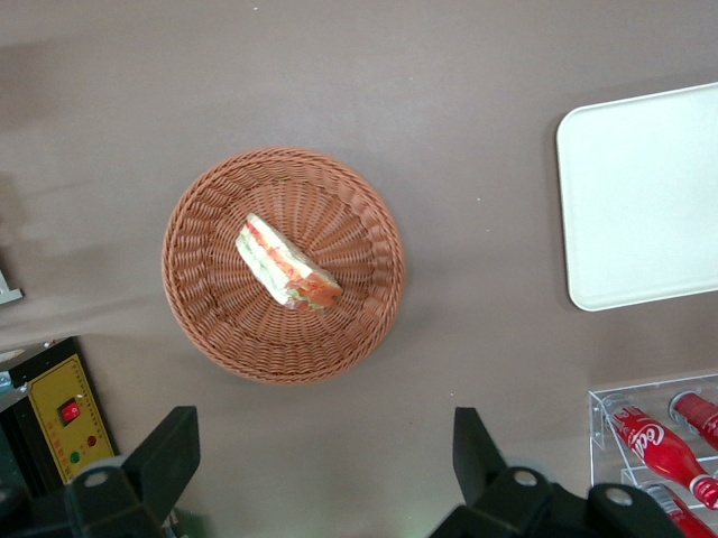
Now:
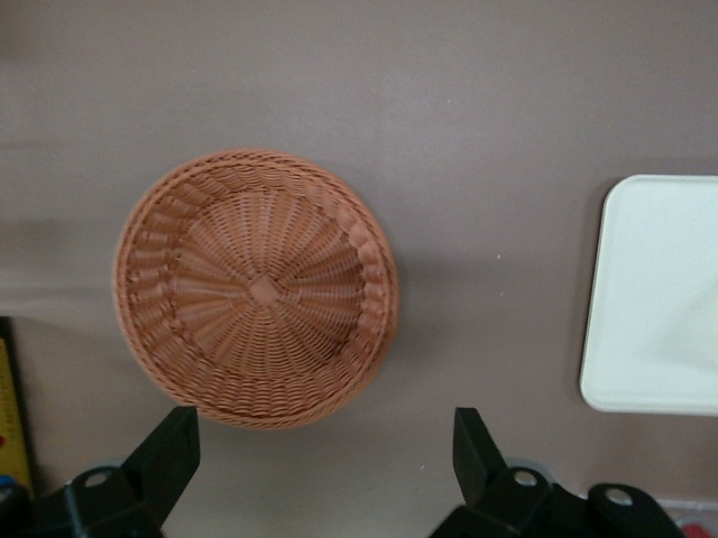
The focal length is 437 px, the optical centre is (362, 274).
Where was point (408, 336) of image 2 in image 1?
[417, 283]
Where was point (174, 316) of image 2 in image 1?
[217, 305]
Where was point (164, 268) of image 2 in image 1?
[201, 266]
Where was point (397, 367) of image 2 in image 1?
[413, 311]
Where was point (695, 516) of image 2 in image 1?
[688, 386]
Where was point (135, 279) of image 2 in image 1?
[181, 278]
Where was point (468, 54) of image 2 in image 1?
[419, 35]
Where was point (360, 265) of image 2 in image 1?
[365, 229]
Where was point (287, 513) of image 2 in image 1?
[345, 459]
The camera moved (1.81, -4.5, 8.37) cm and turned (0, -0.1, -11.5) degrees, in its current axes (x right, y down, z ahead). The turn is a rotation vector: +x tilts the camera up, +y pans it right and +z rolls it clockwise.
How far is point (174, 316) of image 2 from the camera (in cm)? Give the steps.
In image 1: (217, 305)
Lens distortion: small
With the camera's turn undone = (217, 305) rotated by (0, 0.1, 11.5) degrees = (215, 276)
Parallax in x = 215 - 174 = 41 px
Pixels from centre = 215 - 362 = -147 px
Depth = (focal length * move right - pixels from centre * move ahead) / parallax = (437 * 1.81 - (-147) * 8.37) / 41 = (790.97 - (-1230.39)) / 41 = 2021.36 / 41 = 49.3 cm
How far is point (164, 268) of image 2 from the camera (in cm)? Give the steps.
In image 1: (201, 266)
Lens distortion: small
With the camera's turn undone = (201, 266) rotated by (0, 0.1, 11.5) degrees = (207, 234)
Parallax in x = 207 - 164 = 43 px
Pixels from centre = 207 - 362 = -155 px
Depth = (focal length * move right - pixels from centre * move ahead) / parallax = (437 * 1.81 - (-155) * 8.37) / 43 = (790.97 - (-1297.35)) / 43 = 2088.32 / 43 = 48.6 cm
